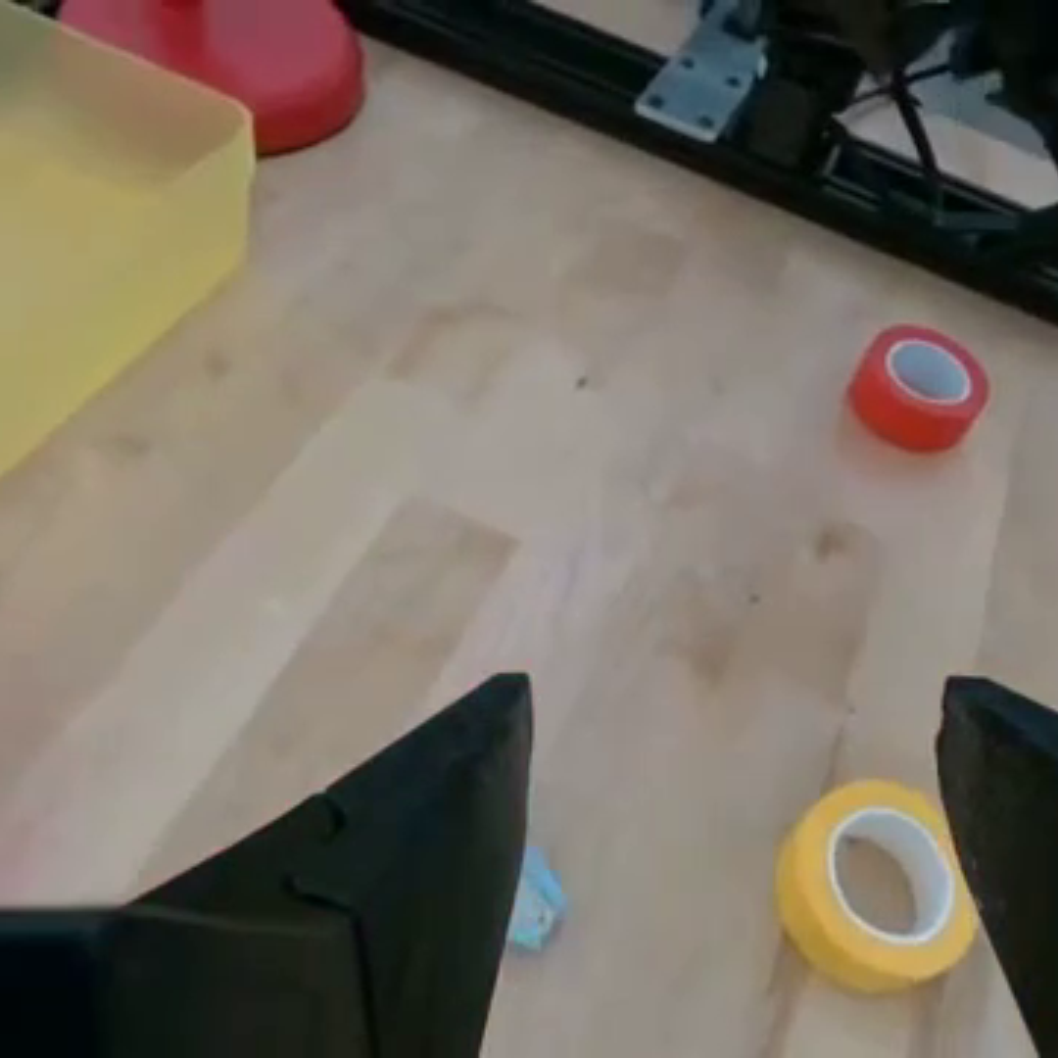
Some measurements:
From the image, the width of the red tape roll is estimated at 0.060 metres.
